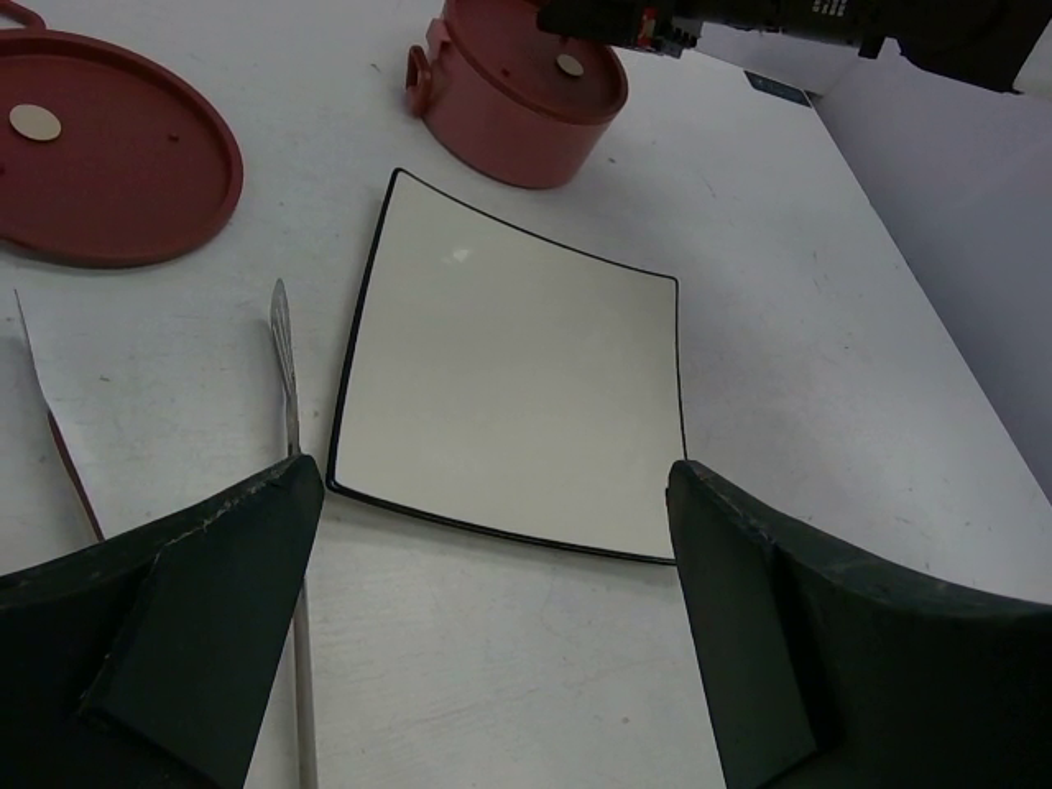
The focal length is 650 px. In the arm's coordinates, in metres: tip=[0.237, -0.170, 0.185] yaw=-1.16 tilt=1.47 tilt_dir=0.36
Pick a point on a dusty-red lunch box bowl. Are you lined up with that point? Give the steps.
Dusty-red lunch box bowl: pixel (520, 99)
Going straight down, the gripper lands at: (322, 632)
Offset right in the picture ≈ 0.055 m
Offset up in the picture ≈ 0.327 m
Picture right, in the arm's axes = (cos(yaw), sin(yaw)) = (cos(-1.16), sin(-1.16)) = (0.399, -0.917)
Picture up, in the arm's axes = (-sin(yaw), cos(yaw)) = (0.917, 0.399)
Move = offset right · picture right + offset up · picture up = 0.055 · (0.399, -0.917) + 0.327 · (0.917, 0.399) = (0.322, 0.080) m
Goal = tip + move = (0.237, -0.170) + (0.322, 0.080) = (0.559, -0.090) m
Distance to move = √(0.322² + 0.080²) = 0.332 m
Lined up (within 0.02 m)? 0.332 ≥ 0.02, so no
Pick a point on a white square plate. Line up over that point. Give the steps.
White square plate: pixel (510, 403)
Going straight down, the gripper lands at: (322, 632)
Offset right in the picture ≈ 0.080 m
Offset up in the picture ≈ 0.131 m
Picture right, in the arm's axes = (cos(yaw), sin(yaw)) = (cos(-1.16), sin(-1.16)) = (0.399, -0.917)
Picture up, in the arm's axes = (-sin(yaw), cos(yaw)) = (0.917, 0.399)
Move = offset right · picture right + offset up · picture up = 0.080 · (0.399, -0.917) + 0.131 · (0.917, 0.399) = (0.152, -0.021) m
Goal = tip + move = (0.237, -0.170) + (0.152, -0.021) = (0.389, -0.191) m
Distance to move = √(0.152² + (-0.021)²) = 0.153 m
Lined up before the move (within 0.02 m)? 0.153 ≥ 0.02, so no
